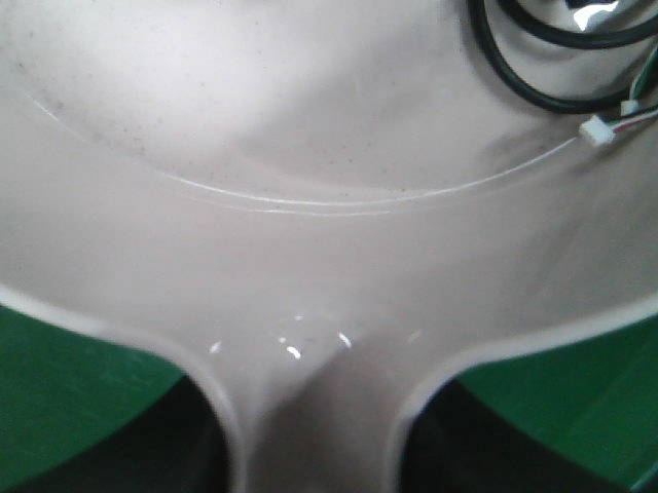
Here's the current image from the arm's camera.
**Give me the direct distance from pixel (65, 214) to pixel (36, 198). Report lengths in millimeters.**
7 mm

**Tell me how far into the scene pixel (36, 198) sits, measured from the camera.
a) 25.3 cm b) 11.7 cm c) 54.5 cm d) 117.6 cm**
b)

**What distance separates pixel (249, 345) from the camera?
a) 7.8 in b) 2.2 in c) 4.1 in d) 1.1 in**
c)

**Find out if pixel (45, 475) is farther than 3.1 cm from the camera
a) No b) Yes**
b)

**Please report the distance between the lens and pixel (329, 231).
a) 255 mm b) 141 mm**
b)

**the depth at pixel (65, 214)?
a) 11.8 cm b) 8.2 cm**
a)

